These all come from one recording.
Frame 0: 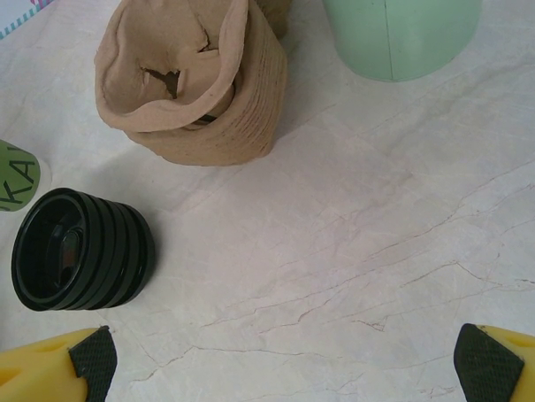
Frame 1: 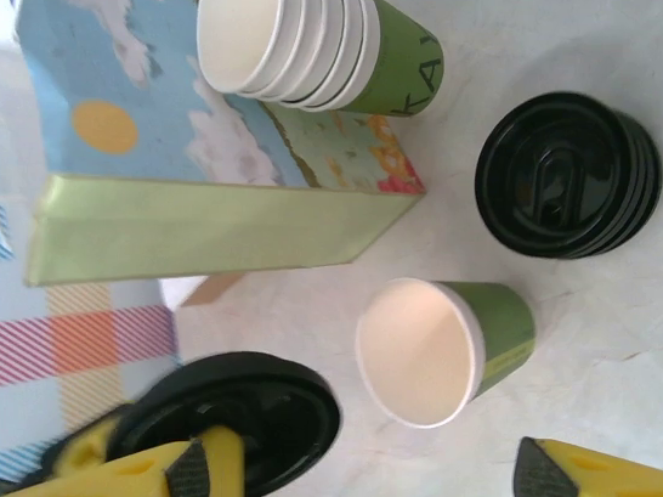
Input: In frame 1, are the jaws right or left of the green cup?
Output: Left.
